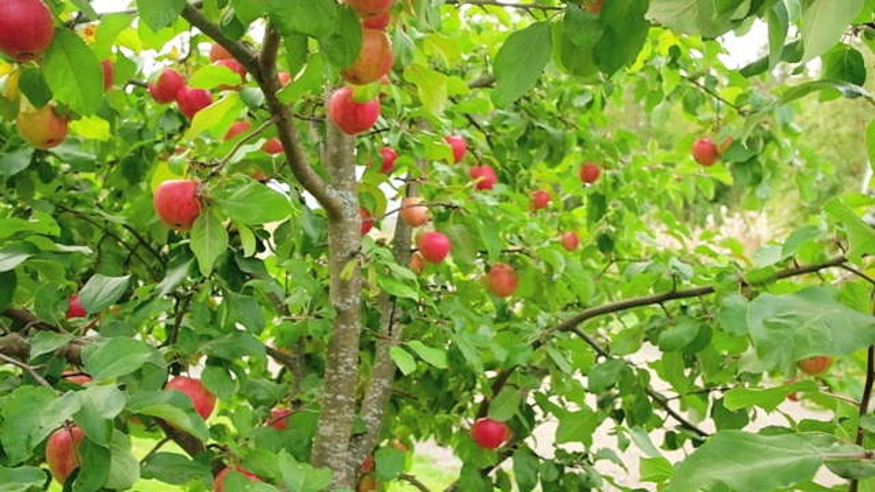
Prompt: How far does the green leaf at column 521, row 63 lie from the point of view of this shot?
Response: Looks like 45.0 in.

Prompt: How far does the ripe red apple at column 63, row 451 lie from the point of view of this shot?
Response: Looks like 50.5 in.

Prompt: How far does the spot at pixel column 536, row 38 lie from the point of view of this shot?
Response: Looks like 44.8 in.

